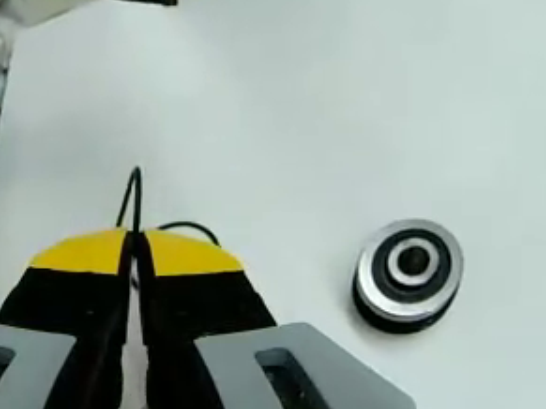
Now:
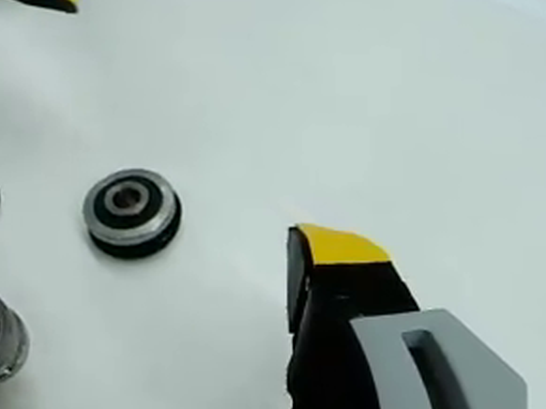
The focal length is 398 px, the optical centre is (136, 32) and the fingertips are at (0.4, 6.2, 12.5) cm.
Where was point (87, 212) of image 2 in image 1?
[357, 267]
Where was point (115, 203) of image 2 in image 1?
[400, 263]
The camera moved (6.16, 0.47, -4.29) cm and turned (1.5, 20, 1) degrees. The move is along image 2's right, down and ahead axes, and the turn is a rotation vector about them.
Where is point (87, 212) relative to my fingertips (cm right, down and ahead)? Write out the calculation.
In image 1: (357, 267)
Lens distortion: too large to triangulate
Depth ~ 16.4 cm
Right of the camera ~ -2.2 cm
Down from the camera ~ 8.1 cm
From the fingertips = (right, down, depth) - fingertips = (-2.2, 8.1, 16.4) - (0.4, 6.2, 12.5) = (-2.6, 1.9, 3.9) cm
Between the fingers? no
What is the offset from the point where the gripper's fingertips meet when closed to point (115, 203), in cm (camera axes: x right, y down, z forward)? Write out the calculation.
In image 1: (400, 263)
Lens distortion: too large to triangulate
Depth ~ 16.6 cm
Right of the camera ~ -1.0 cm
Down from the camera ~ 7.6 cm
From the fingertips = (right, down, depth) - fingertips = (-1.0, 7.6, 16.6) - (0.4, 6.2, 12.5) = (-1.4, 1.4, 4.1) cm
Between the fingers? no
